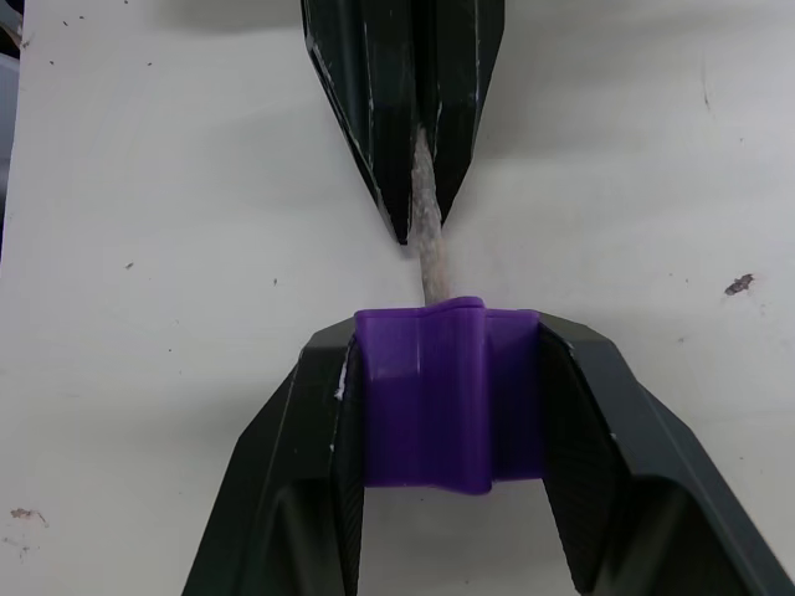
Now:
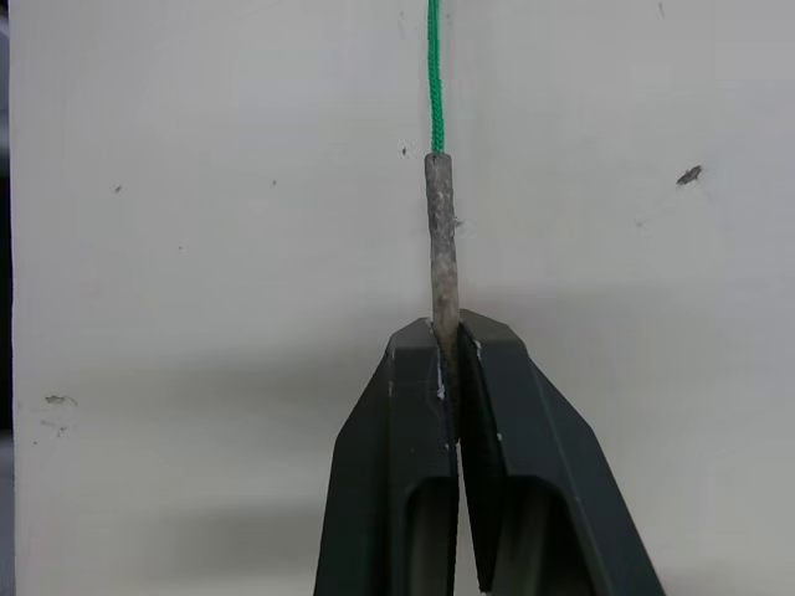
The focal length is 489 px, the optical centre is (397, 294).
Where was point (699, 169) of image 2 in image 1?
[750, 278]
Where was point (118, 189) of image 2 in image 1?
[112, 278]
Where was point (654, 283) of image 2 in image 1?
[699, 409]
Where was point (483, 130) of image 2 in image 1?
[509, 229]
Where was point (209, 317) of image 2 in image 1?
[198, 426]
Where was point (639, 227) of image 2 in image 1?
[681, 343]
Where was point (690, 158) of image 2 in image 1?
[739, 265]
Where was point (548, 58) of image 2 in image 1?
[581, 152]
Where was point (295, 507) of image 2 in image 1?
out of view
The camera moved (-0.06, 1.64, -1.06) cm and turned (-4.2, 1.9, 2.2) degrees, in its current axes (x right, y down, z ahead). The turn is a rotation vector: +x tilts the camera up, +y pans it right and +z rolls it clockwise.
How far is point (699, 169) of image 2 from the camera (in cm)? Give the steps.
Same point in image 1: (750, 278)
Lens distortion: small
Without the rotation = (750, 278) rotated by (4.2, -1.9, -2.2) degrees = (726, 230)
Disparity in y = 230 - 169 = 61 px
Pixels from centre = 230 - 294 = -64 px
Depth = (focal length * move down - pixels from centre * move ahead) / disparity = (489 * 1.64 - (-64) * (-1.06)) / 61 = (801.96 - 67.84) / 61 = 734.12 / 61 = 12.0 cm
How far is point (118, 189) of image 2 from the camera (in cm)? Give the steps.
Same point in image 1: (112, 278)
Lens distortion: small
Without the rotation = (112, 278) rotated by (4.2, -1.9, -2.2) degrees = (87, 253)
Disparity in y = 253 - 189 = 64 px
Pixels from centre = 253 - 294 = -41 px
Depth = (focal length * move down - pixels from centre * move ahead) / disparity = (489 * 1.64 - (-41) * (-1.06)) / 64 = (801.96 - 43.46) / 64 = 758.5 / 64 = 11.9 cm
